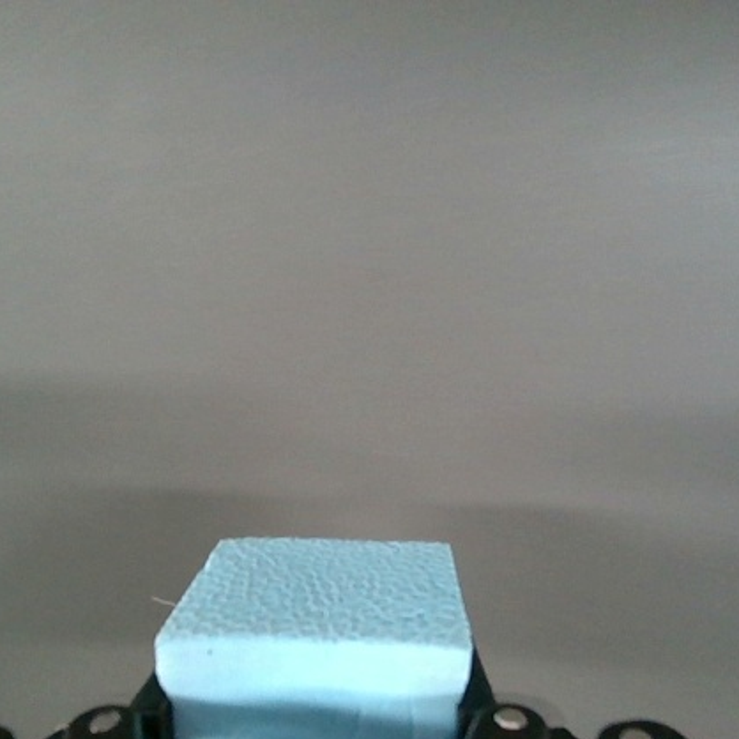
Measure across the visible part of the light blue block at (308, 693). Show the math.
True size: about 5.3 cm
Endpoints: (168, 693), (462, 693)
Size in pixels = 462 - 168 = 294 px
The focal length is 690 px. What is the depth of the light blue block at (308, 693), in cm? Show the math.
Depth = focal length * true size / size in pixels = 690 * 5.3 / 294 = 12.4 cm
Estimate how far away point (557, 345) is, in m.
0.284
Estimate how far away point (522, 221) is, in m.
0.272
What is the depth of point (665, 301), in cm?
27.9
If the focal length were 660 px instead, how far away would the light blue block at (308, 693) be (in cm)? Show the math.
Depth = focal length * true size / size in pixels = 660 * 5.3 / 294 = 11.9 cm
